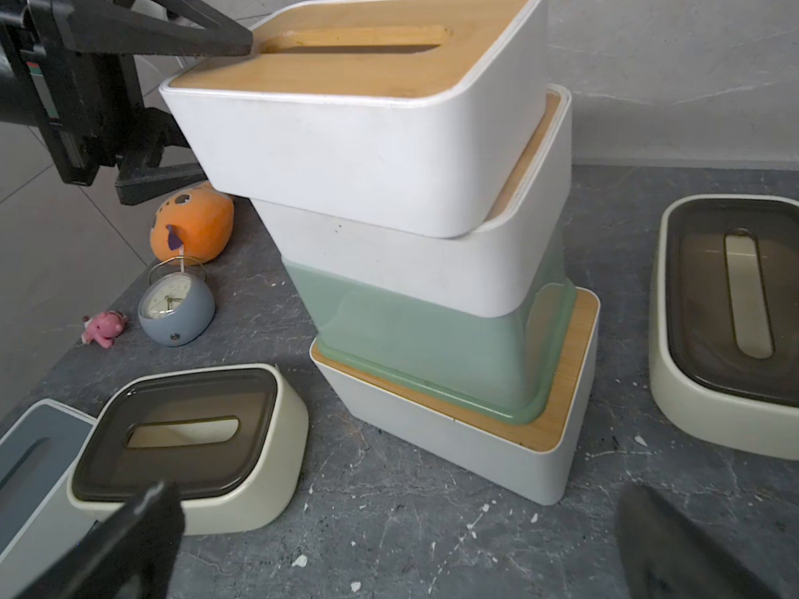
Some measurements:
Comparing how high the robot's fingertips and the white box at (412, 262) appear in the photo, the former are lower.
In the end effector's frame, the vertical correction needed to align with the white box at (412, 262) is 25 mm down.
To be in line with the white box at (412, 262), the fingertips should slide 2 mm right.
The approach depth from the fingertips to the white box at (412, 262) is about 147 mm.
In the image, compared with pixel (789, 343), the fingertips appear lower.
